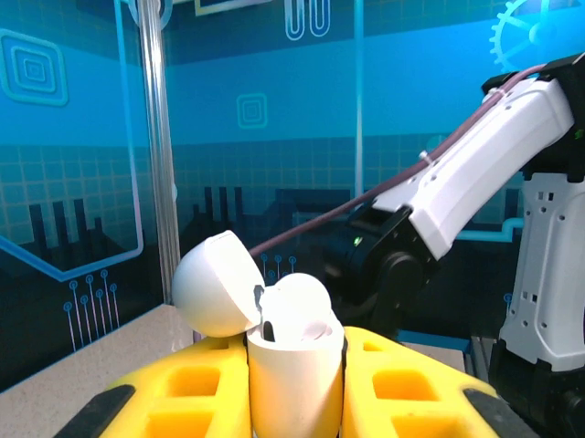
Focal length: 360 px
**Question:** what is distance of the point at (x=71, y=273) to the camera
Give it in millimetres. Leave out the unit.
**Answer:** 711

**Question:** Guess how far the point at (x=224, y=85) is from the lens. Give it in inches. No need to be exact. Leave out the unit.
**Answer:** 32

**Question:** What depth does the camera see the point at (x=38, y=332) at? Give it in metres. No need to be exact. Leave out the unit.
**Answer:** 0.65

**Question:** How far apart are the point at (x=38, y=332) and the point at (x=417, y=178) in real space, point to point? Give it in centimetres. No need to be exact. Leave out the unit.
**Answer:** 72

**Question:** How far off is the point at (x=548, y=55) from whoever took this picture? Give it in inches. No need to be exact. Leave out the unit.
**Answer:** 23

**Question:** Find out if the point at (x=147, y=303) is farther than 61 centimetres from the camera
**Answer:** Yep

